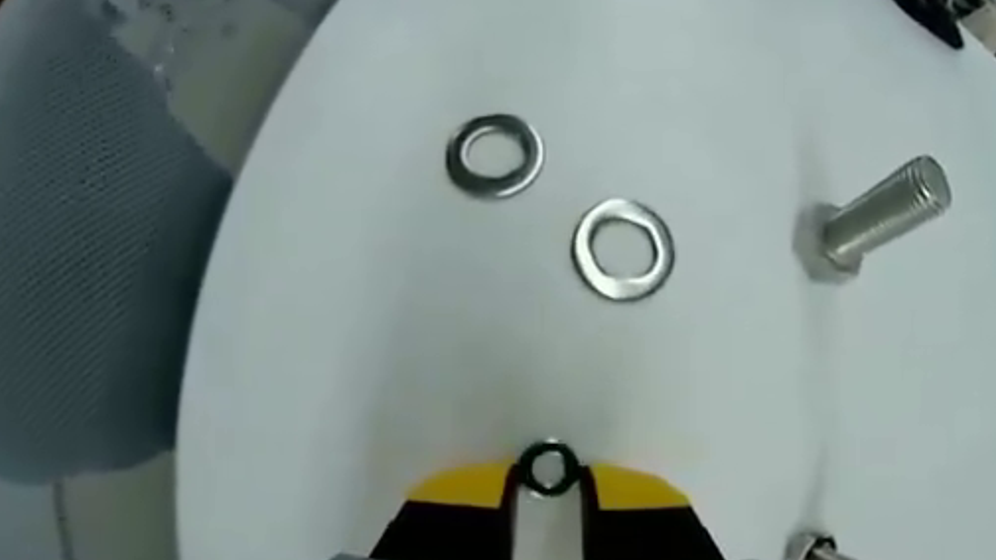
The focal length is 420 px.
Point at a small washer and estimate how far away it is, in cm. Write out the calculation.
Position in the image: (486, 186)
Endpoints: (446, 156), (543, 156)
Span in the image = 543 - 446 = 97 px
Real span: about 3.6 cm
Distance from the camera = focal length * real span / span in the image = 420 * 3.6 / 97 = 15.6 cm
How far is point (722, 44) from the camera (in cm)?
16.7
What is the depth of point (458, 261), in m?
0.138
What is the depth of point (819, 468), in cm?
11.9
